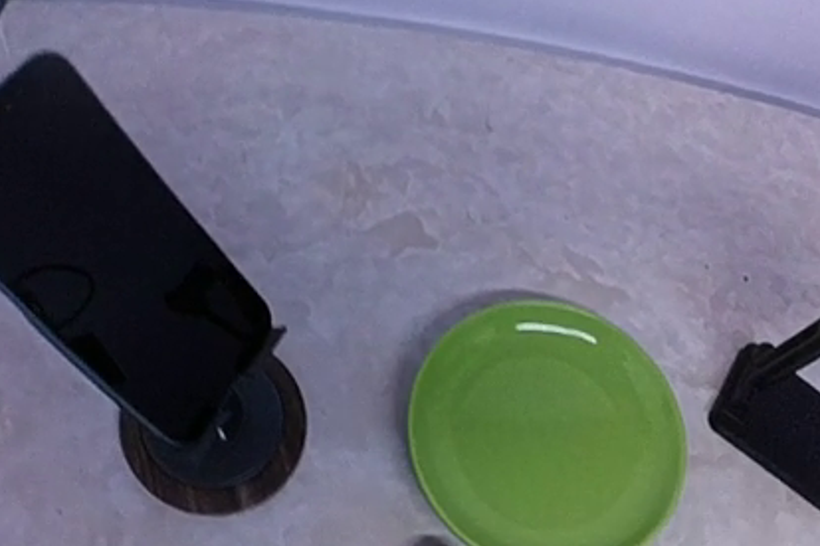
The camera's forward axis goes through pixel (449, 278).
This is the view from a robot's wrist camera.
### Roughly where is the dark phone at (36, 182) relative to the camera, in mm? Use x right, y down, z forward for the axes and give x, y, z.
(-126, -29, 188)

